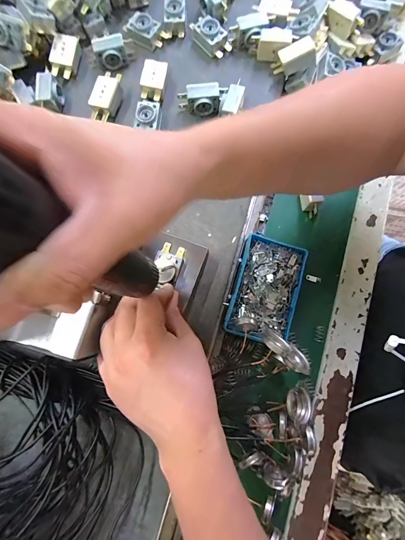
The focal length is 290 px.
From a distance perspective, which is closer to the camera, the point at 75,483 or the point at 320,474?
the point at 75,483

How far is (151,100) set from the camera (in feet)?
1.119

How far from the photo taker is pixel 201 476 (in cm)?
20.5

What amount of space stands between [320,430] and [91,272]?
32.1cm

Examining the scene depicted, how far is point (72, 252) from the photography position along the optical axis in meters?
0.099

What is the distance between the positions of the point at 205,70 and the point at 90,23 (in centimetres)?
15.3

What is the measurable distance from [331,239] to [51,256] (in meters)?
0.334

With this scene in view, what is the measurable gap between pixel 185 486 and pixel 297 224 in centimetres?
29.0

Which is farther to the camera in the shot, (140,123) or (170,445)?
(140,123)

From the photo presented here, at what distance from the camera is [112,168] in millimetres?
112

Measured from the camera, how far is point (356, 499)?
2.354 ft

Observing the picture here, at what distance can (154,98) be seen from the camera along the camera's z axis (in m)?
0.341

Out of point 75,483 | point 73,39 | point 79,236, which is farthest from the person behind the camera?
point 73,39

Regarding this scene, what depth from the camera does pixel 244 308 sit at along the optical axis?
0.329 meters

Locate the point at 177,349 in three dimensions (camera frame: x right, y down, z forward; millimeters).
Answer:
(-20, 64, 232)

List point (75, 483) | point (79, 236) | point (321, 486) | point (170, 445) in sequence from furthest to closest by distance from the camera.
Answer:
point (321, 486), point (75, 483), point (170, 445), point (79, 236)

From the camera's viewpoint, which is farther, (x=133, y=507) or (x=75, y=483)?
(x=133, y=507)

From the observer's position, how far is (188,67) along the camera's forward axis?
366 mm

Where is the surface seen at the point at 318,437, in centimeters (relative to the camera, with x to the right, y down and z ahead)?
(12.6, 18.2, 31.3)

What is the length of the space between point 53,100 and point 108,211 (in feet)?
1.061

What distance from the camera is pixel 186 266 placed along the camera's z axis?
0.977 feet

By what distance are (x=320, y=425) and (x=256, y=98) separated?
15.33 inches

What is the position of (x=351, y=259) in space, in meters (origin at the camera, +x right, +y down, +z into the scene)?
(0.181, -0.013, 0.350)
